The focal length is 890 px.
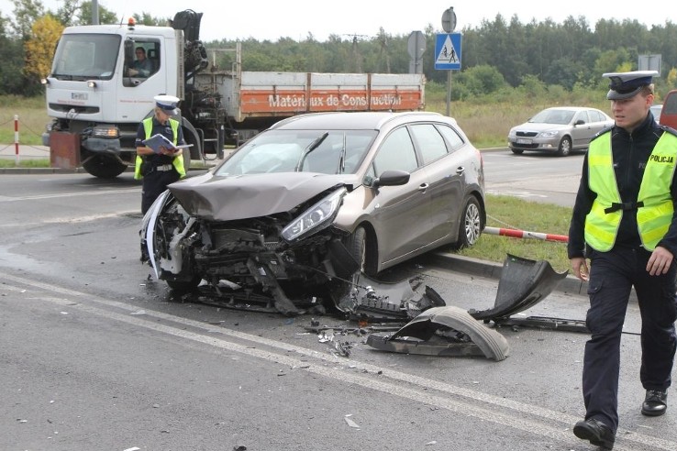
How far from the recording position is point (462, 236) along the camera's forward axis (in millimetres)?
9911

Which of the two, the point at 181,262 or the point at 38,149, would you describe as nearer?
the point at 181,262

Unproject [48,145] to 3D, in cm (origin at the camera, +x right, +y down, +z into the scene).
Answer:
(-574, -159, 1760)

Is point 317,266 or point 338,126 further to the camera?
point 338,126

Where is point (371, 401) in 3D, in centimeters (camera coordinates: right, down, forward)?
(19, 103, 522)

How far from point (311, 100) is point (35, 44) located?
42.2 m

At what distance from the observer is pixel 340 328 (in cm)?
681

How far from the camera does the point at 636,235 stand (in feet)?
15.0

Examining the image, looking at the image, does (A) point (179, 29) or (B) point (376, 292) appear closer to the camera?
(B) point (376, 292)

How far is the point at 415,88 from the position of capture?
23692 millimetres

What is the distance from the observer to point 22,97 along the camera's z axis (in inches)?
2292

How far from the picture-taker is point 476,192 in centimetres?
1019

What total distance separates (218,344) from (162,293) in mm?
1814

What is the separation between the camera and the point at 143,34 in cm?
1754

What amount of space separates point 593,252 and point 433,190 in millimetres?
4332

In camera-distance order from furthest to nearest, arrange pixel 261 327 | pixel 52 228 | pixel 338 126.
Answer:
pixel 52 228
pixel 338 126
pixel 261 327

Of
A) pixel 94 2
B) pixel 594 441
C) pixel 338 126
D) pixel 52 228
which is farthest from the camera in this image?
pixel 94 2

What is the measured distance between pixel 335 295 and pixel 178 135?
12.9 ft

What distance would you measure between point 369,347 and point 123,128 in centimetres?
1196

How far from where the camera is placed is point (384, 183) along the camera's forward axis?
7.87 metres

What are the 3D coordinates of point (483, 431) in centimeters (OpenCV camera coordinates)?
(77, 110, 474)

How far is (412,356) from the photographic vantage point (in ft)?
20.2

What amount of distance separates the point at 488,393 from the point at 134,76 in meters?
13.4
